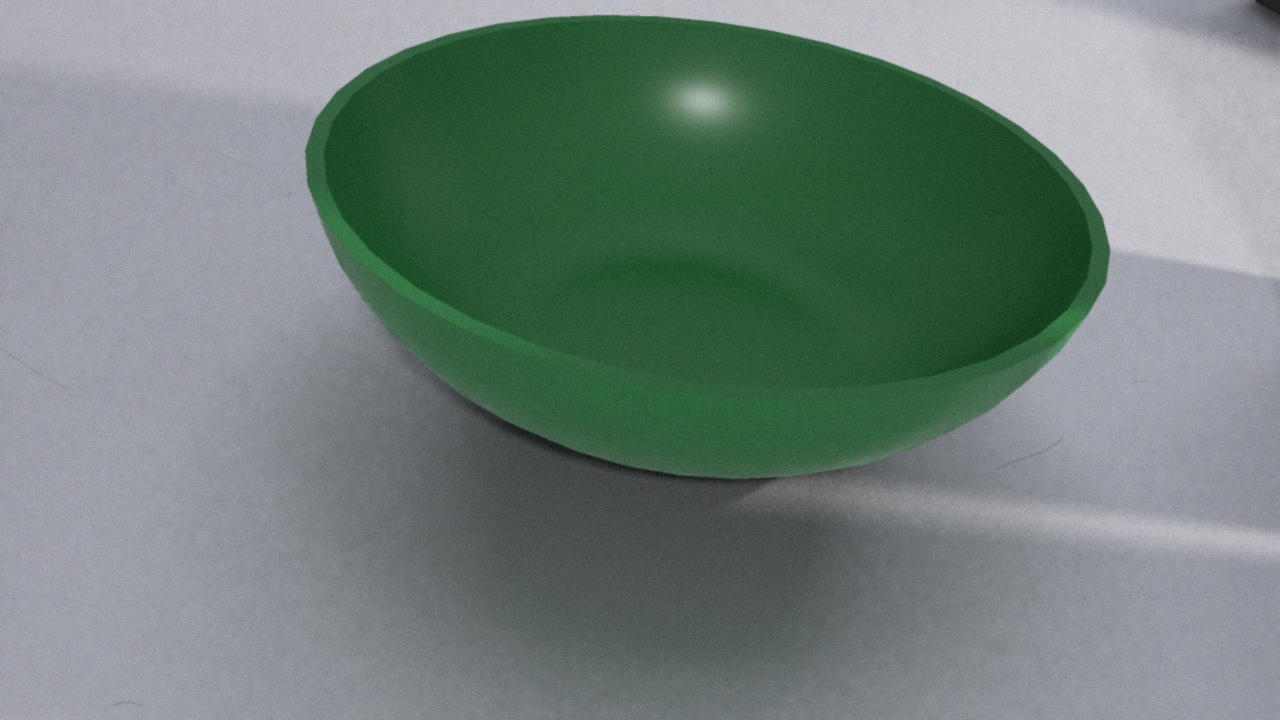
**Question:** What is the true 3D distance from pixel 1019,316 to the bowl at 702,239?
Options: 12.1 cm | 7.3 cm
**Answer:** 7.3 cm

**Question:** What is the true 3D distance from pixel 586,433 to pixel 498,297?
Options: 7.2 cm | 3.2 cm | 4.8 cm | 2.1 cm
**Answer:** 7.2 cm

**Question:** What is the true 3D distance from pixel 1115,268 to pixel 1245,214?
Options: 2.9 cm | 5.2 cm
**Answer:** 5.2 cm

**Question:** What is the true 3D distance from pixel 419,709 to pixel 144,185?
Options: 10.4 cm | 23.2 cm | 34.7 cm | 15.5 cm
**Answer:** 15.5 cm

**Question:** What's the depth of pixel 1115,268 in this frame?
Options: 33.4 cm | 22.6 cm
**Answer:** 33.4 cm

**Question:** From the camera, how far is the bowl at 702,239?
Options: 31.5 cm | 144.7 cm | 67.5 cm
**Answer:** 31.5 cm

